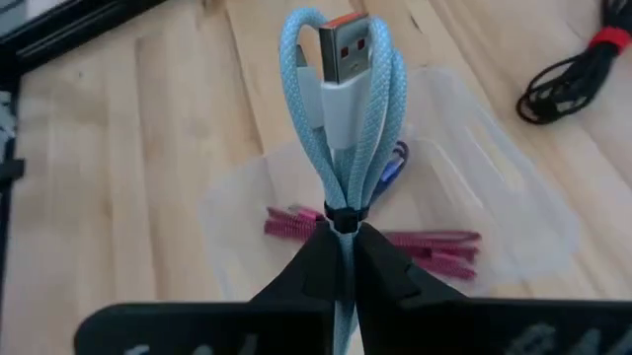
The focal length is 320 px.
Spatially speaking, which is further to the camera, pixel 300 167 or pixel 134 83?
pixel 134 83

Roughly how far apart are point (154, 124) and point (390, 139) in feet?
1.16

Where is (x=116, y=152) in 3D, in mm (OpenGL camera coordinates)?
(-231, 32, -373)

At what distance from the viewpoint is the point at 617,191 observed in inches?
8.92

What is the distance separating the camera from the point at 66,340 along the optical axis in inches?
12.30

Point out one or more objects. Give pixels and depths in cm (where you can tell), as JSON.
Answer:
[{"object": "maroon cable", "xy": [295, 222]}, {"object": "plug", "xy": [345, 49], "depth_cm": 7.8}, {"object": "purple-blue cable", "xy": [397, 162]}, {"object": "clear plastic container", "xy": [513, 213]}]

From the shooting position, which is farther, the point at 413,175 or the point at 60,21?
the point at 60,21

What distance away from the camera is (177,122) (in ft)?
1.18

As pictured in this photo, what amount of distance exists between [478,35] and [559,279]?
21.5cm

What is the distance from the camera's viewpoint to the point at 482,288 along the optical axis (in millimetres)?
230

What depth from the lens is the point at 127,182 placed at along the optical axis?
354 mm

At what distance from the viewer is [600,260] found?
0.22 metres

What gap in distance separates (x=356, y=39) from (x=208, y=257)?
267 mm

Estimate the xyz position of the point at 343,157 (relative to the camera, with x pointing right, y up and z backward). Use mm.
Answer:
(8, 6, -88)

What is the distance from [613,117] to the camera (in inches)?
9.49

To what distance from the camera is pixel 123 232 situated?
334 mm

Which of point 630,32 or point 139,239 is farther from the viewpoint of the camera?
point 139,239

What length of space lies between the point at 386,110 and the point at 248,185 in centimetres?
24.2
